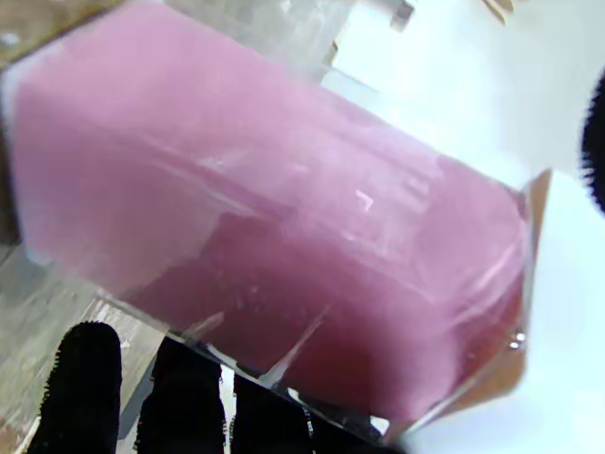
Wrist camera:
(1) How far does the surface at (523, 24) lie from the point of view of this shot?
a: 4398 millimetres
b: 1234 millimetres
c: 2329 millimetres
d: 654 millimetres
Solution: d
(2) depth of the surface at (11, 297)
a: 322 millimetres
b: 137 millimetres
c: 210 millimetres
d: 90 millimetres
Solution: b
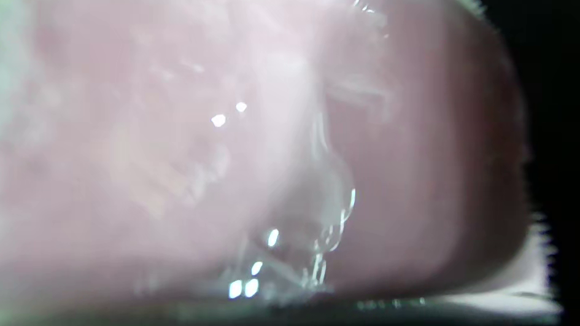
(3) How far does the surface at (164, 28) lie from the point of view of this shot?
a: 110 millimetres
b: 77 millimetres
Solution: a
(4) depth of the surface at (226, 71)
a: 112 millimetres
b: 26 millimetres
c: 12 millimetres
d: 53 millimetres
Solution: a
